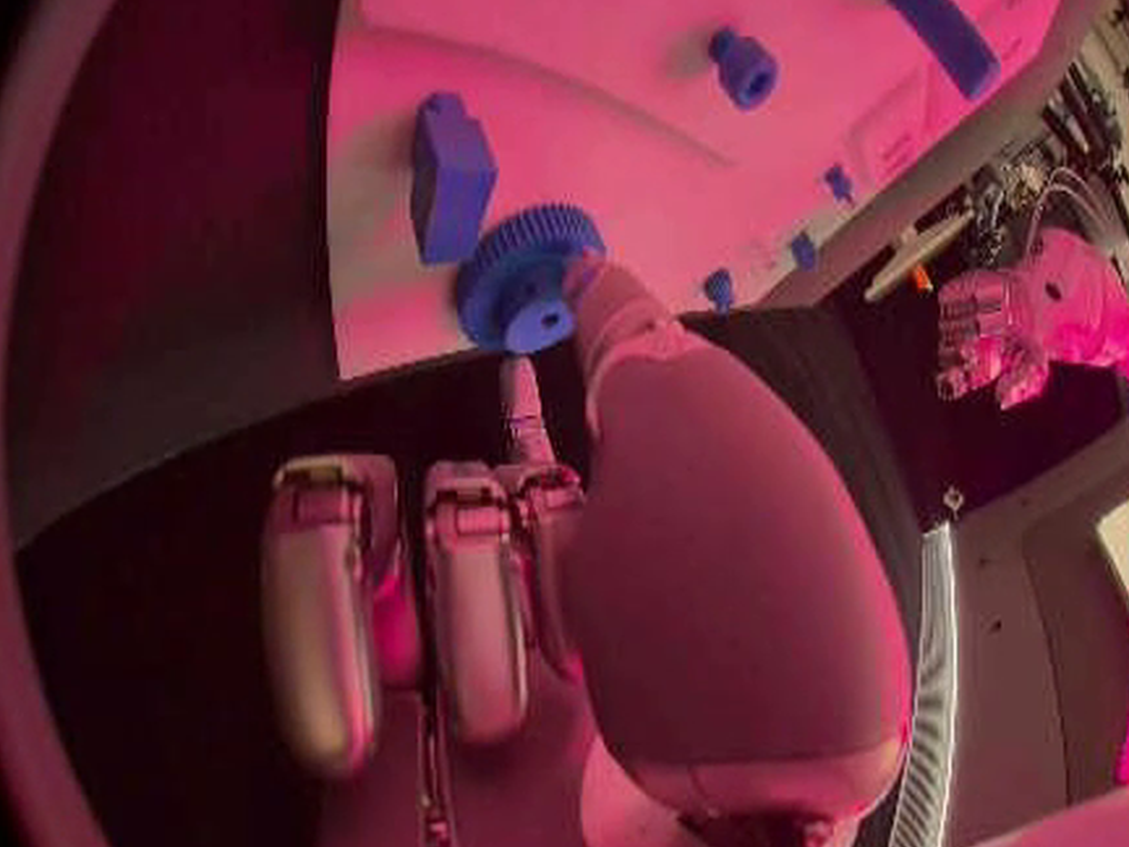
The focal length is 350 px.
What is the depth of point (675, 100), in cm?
7.7
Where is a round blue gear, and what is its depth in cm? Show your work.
Pixel: (508, 296)
Edge pixels: (494, 348), (556, 204)
Size in the image = √((556 - 494)² + (348 - 204)²) = 157 px
True size ≈ 5.1 cm
Depth = focal length · true size / size in the image = 350 · 5.1 / 157 = 11.4 cm
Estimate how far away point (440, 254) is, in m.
0.065
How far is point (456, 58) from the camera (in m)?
0.052
